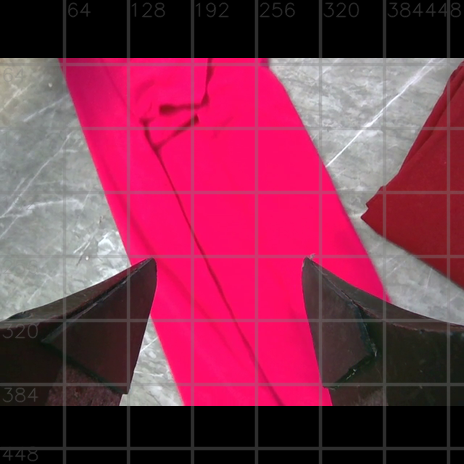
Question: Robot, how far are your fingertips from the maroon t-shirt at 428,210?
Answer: 218 mm

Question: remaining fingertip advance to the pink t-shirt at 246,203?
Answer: 146 mm

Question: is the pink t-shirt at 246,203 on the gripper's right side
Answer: yes

